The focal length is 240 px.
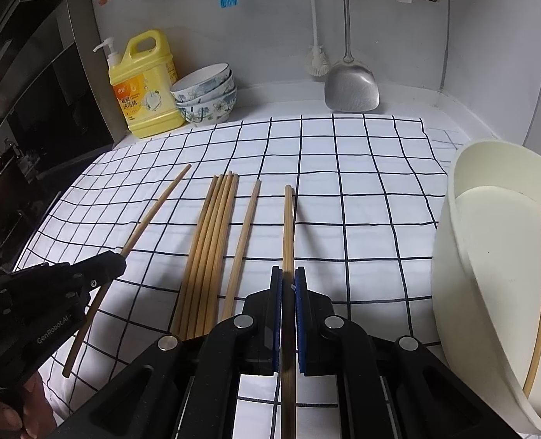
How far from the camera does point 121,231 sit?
0.256 m

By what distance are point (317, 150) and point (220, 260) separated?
188mm

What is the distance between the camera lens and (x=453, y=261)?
10.1cm

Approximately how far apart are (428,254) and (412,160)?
0.147 meters

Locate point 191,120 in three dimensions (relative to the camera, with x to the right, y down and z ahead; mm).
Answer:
(-144, -176, 385)

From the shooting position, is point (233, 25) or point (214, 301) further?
point (233, 25)

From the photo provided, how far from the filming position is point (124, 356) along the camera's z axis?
151 millimetres

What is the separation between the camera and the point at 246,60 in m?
0.392

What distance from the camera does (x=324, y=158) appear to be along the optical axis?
285mm

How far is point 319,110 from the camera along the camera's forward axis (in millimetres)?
396

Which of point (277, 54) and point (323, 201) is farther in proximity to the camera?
point (277, 54)

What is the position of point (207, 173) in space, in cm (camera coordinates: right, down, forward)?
(-8.3, -6.1, 30.4)

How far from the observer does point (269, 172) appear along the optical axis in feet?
0.922

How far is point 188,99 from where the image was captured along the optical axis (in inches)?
13.66

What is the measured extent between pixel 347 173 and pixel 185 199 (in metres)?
0.193

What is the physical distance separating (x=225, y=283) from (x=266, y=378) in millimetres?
85

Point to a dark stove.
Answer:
[33,131]

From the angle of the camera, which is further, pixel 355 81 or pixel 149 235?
pixel 355 81

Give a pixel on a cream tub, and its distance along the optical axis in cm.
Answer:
(480, 173), 17.2 cm
